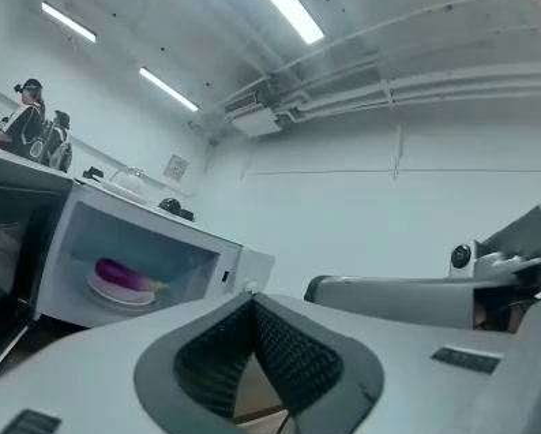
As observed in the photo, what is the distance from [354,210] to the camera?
2.086m

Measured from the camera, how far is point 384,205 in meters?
1.894

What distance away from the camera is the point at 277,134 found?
11.273 feet

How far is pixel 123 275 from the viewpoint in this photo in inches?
15.16

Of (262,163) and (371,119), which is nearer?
(371,119)

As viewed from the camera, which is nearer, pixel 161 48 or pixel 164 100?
pixel 161 48

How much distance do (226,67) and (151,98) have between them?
6.386 ft

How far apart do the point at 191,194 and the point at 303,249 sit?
3257mm

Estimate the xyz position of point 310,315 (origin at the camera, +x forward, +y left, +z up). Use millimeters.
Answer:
(83, -17, -41)

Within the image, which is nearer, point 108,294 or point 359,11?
point 108,294

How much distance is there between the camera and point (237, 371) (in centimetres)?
9.4

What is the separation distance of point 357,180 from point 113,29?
14.770ft

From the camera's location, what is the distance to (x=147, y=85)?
319.9cm

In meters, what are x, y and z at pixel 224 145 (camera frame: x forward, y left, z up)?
(4.567, 1.092, 1.680)

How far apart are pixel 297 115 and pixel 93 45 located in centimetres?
407.4

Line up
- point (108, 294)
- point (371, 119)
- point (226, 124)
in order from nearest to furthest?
point (108, 294), point (371, 119), point (226, 124)

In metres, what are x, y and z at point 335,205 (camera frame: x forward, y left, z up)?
(2.255, -0.731, 0.120)

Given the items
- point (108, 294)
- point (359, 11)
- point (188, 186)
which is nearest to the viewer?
point (108, 294)

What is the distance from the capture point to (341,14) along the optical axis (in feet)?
5.010

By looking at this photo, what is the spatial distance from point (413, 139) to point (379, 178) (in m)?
0.577

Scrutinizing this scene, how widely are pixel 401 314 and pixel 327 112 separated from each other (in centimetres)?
269.9

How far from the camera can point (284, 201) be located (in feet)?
9.087

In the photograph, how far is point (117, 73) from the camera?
9.362ft
